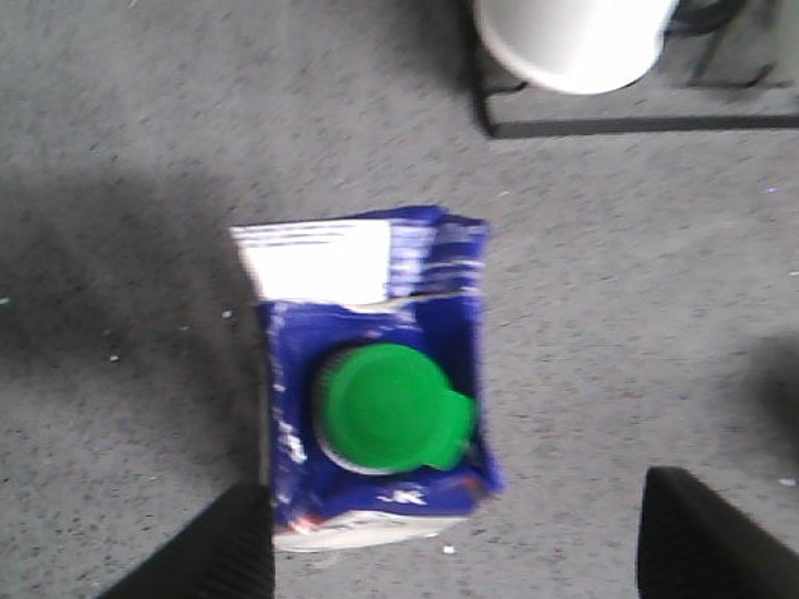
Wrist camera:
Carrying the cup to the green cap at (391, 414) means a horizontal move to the left in the frame.
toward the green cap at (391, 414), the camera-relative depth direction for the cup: closer
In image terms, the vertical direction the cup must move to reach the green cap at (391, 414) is down.
